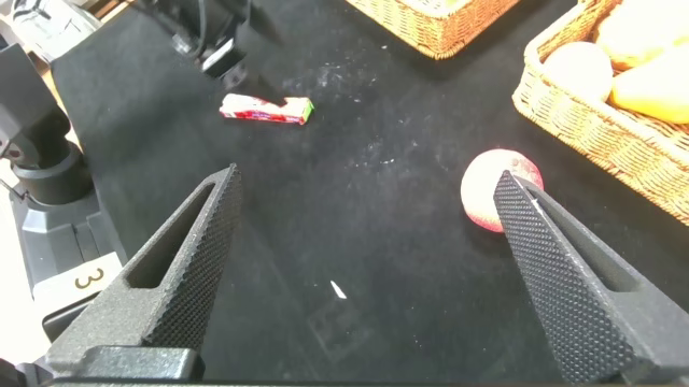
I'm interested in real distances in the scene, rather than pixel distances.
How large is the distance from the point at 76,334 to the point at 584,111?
14.69 inches

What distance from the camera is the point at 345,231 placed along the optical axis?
375 millimetres

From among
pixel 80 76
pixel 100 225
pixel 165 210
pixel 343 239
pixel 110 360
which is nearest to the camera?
pixel 110 360

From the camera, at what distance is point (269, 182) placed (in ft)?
1.40

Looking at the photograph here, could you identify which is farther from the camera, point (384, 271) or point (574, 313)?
point (384, 271)

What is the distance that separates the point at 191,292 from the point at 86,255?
0.52 meters

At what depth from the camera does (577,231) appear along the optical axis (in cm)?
9.3

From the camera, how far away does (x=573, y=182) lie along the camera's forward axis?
1.104 ft

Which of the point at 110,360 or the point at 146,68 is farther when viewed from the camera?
the point at 146,68

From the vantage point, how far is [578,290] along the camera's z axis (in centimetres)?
8.2

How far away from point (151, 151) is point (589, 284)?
0.54 metres

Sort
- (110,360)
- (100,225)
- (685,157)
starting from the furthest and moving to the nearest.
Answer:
1. (100,225)
2. (685,157)
3. (110,360)

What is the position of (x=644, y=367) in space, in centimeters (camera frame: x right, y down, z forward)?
(5.6, 3.2, 6.4)

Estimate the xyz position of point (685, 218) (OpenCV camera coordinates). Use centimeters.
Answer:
(29.2, 1.8, 29.5)

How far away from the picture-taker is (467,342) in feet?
1.00

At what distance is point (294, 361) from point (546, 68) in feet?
1.19

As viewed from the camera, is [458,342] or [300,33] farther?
[300,33]

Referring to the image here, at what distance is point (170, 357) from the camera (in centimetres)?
6.5

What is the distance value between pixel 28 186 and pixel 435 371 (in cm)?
58.5

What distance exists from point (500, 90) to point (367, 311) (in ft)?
0.94

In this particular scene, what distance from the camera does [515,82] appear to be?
396mm

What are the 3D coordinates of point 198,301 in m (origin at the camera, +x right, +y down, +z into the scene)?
(-0.038, 0.027, 0.092)

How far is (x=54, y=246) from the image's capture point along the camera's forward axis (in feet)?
1.63
